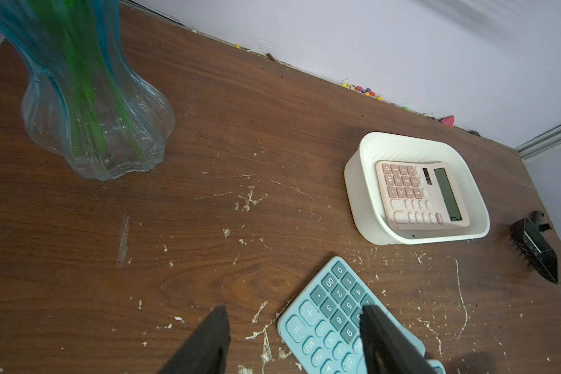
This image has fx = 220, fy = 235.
<question>What side-to-side motion aligns the claw with the white storage box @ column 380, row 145? Reply in plain English.</question>
<answer>Best guess: 0.144 metres right.</answer>
<question>Say whether the teal calculator is less than 0.08 metres from the pincer tips.</question>
<answer>No.</answer>
<question>if the hand moves 0.58 metres straight ahead, does it still fall short of the white storage box</question>
<answer>No.</answer>
